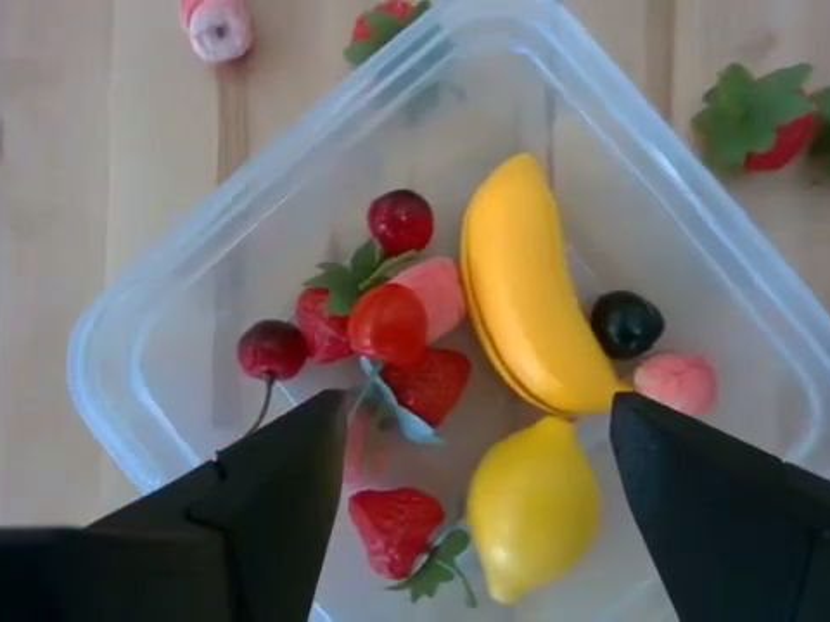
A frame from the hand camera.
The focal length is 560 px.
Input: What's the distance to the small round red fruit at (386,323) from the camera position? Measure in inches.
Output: 7.0 in
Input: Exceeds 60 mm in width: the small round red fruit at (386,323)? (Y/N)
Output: N
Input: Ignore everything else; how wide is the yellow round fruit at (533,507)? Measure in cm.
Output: 4.4 cm
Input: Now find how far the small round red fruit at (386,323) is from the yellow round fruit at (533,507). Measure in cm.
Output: 7.3 cm
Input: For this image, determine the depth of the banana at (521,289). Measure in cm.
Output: 18.2 cm
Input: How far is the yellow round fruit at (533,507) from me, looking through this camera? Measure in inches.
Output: 6.9 in
